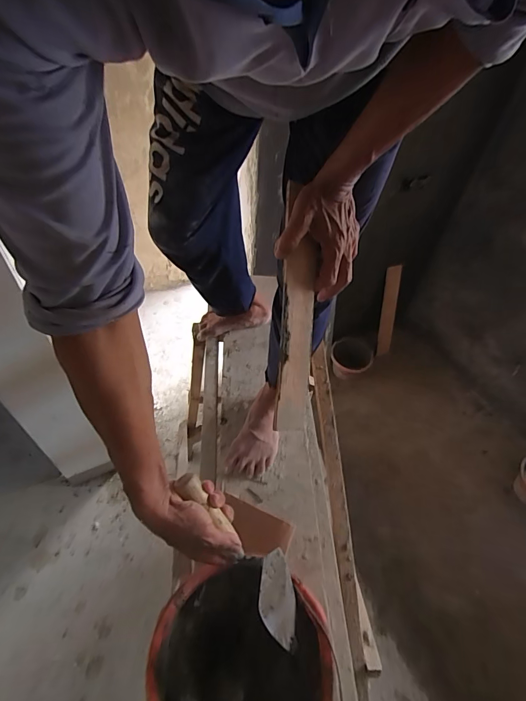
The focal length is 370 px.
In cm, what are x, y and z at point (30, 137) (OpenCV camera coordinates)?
(-13.3, -12.2, 21.3)

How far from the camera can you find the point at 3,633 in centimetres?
127.7

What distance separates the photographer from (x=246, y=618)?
554mm

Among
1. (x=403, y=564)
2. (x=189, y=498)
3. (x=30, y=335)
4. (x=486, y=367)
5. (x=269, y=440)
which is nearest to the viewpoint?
(x=189, y=498)

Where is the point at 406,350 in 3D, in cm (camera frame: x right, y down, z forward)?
(89.0, -0.1, 230.3)

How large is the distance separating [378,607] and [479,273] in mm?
1764

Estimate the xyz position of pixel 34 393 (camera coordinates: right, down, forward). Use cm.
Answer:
(-76.3, 14.4, 124.4)

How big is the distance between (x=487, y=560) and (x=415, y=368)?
1.025 metres

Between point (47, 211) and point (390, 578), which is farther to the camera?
point (390, 578)

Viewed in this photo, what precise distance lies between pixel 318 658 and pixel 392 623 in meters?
1.250

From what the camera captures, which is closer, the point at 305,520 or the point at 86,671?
the point at 305,520

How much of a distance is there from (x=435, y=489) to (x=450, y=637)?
607mm

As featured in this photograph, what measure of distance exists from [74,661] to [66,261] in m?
1.579

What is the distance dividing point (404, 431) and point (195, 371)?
4.493ft

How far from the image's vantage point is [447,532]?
1737 mm

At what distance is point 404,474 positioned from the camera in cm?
192.3

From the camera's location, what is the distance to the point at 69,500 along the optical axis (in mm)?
1651

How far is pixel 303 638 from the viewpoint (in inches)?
20.95

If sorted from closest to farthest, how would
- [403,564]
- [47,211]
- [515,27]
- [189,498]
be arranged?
[47,211] → [515,27] → [189,498] → [403,564]

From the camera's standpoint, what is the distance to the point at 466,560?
1.652 meters

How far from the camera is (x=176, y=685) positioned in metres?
0.490

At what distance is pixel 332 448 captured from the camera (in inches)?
42.38

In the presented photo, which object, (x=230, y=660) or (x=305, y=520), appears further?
(x=305, y=520)
